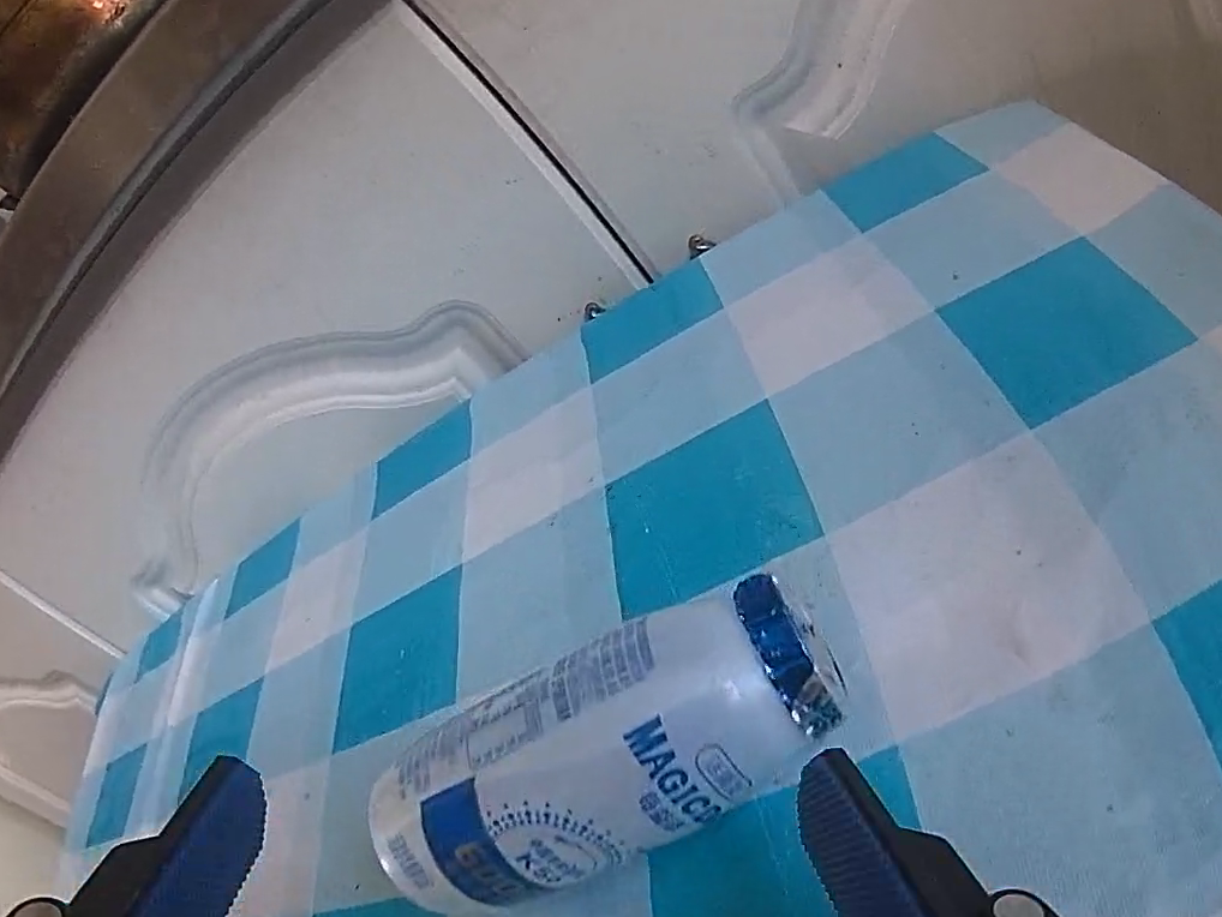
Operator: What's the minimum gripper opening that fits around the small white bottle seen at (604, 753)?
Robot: Approximately 4 cm.
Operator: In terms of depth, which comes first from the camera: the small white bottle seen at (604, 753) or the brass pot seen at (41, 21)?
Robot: The small white bottle.
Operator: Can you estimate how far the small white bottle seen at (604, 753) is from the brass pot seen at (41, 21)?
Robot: Approximately 51 cm.
